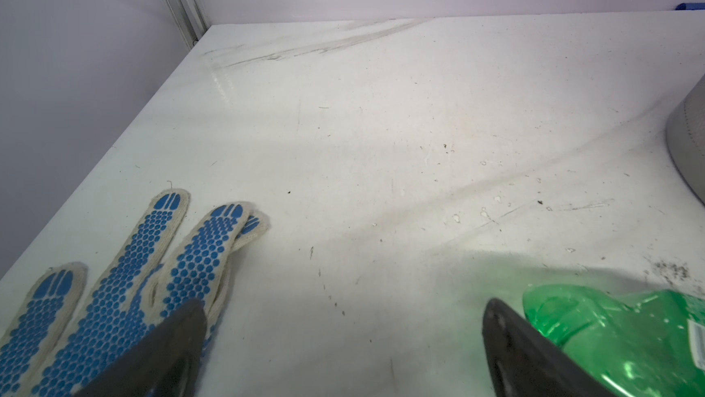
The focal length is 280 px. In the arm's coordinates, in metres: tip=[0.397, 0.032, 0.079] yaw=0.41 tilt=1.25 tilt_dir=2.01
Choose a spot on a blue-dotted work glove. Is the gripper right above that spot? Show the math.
Blue-dotted work glove: at (38, 369)
Spot straight below the gripper: (355, 360)
Offset right in the picture ≈ -0.163 m
Offset up in the picture ≈ -0.001 m
Picture right, in the arm's axes = (cos(yaw), sin(yaw)) = (cos(0.41), sin(0.41)) = (0.917, 0.399)
Picture up, in the arm's axes = (-sin(yaw), cos(yaw)) = (-0.399, 0.917)
Move = offset right × picture right + offset up × picture up = -0.163 × (0.917, 0.399) + (-0.001) × (-0.399, 0.917) = (-0.149, -0.066) m
Target = tip + move = (0.397, 0.032) + (-0.149, -0.066) = (0.248, -0.034) m
Distance to move = √((-0.149)² + (-0.066)²) = 0.163 m
Lined up (within 0.02 m)? 0.163 ≥ 0.02, so no
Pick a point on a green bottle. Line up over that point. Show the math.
Green bottle: at (659, 345)
Spot straight below the gripper: (355, 360)
Offset right in the picture ≈ 0.120 m
Offset up in the picture ≈ -0.004 m
Picture right, in the arm's axes = (cos(yaw), sin(yaw)) = (cos(0.41), sin(0.41)) = (0.917, 0.399)
Picture up, in the arm's axes = (-sin(yaw), cos(yaw)) = (-0.399, 0.917)
Move = offset right × picture right + offset up × picture up = 0.120 × (0.917, 0.399) + (-0.004) × (-0.399, 0.917) = (0.112, 0.044) m
Target = tip + move = (0.397, 0.032) + (0.112, 0.044) = (0.509, 0.076) m
Distance to move = √(0.112² + 0.044²) = 0.120 m
Already lined up (within 0.02 m)? 0.120 ≥ 0.02, so no
